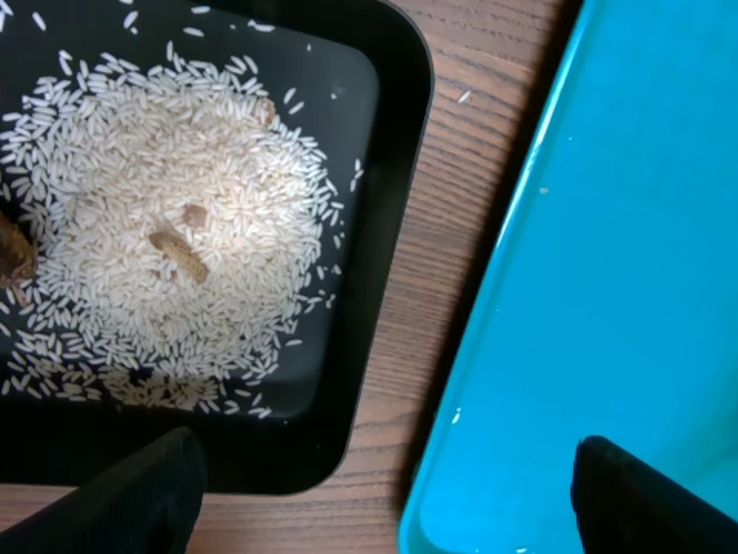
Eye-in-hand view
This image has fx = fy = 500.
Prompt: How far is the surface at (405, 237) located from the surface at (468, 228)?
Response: 3.0 cm

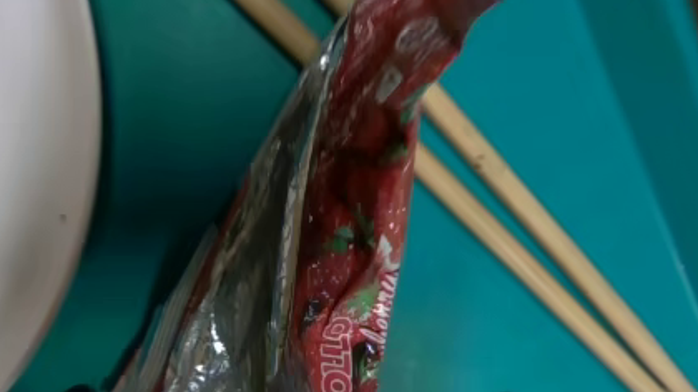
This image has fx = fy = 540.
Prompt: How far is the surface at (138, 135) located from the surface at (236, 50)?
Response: 2.9 cm

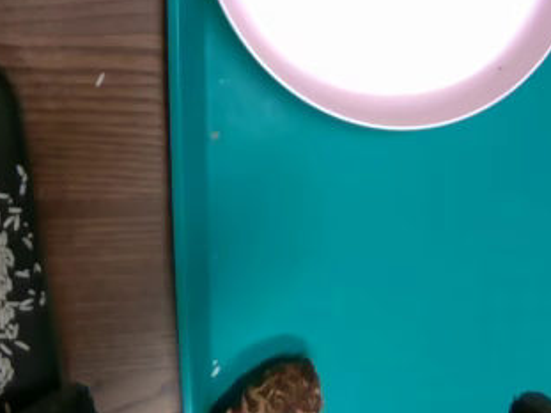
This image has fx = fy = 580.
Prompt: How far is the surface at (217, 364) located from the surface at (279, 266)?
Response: 6.0 cm

